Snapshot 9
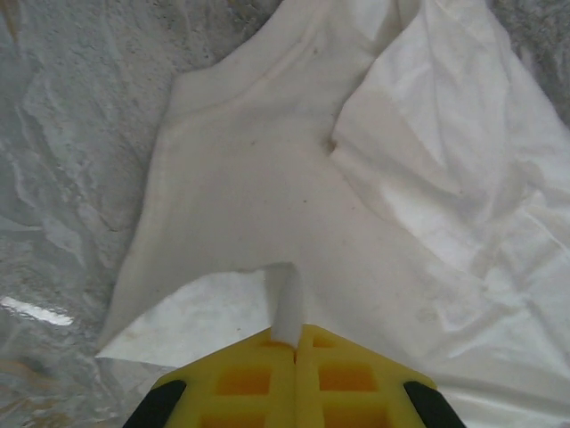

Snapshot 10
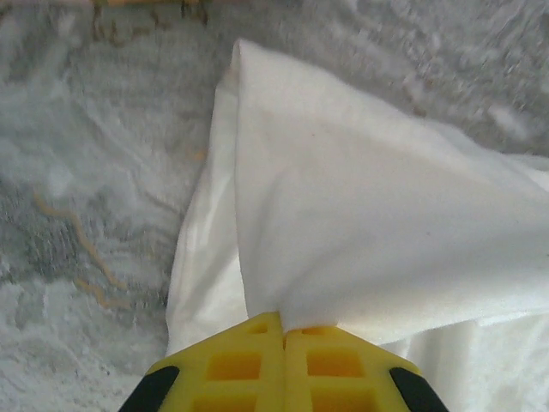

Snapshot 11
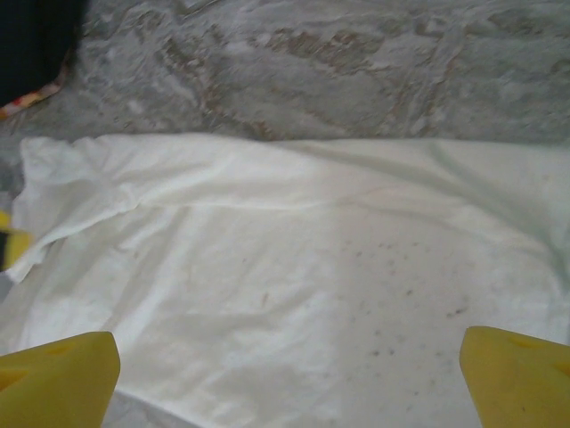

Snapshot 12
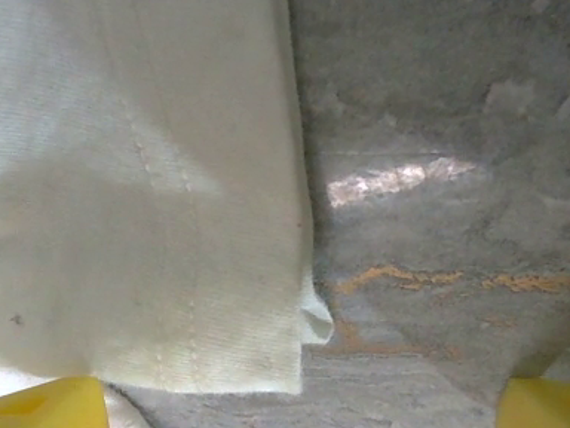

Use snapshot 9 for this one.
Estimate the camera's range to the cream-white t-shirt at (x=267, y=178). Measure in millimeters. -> 229 mm
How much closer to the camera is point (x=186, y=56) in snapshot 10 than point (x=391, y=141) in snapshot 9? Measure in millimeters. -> 87 mm
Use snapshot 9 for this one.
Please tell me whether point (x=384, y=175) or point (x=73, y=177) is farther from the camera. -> point (x=384, y=175)
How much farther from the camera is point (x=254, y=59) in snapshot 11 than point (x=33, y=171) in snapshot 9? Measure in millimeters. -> 184 mm
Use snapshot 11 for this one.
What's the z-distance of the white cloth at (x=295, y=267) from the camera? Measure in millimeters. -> 302 mm
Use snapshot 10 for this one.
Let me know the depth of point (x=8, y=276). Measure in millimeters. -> 158 mm
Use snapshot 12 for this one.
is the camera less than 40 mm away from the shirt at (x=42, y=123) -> no
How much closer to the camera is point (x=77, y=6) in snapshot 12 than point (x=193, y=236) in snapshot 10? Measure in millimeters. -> 101 mm
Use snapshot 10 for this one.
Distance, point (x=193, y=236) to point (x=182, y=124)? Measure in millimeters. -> 57 mm
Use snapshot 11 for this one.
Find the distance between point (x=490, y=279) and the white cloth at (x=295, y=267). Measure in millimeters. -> 148 mm
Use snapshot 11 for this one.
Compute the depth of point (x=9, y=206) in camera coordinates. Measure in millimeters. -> 515 mm
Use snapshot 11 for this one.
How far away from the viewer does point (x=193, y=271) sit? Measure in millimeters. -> 347 mm
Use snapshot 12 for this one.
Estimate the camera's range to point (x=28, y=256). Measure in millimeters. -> 97 mm
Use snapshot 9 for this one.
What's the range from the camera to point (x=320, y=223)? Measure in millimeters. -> 248 mm
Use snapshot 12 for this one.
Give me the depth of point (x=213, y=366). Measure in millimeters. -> 91 mm
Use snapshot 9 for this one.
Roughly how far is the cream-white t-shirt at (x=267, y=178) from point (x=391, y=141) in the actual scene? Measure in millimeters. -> 99 mm
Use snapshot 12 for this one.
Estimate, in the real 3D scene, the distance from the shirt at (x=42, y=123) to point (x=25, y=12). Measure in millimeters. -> 17 mm
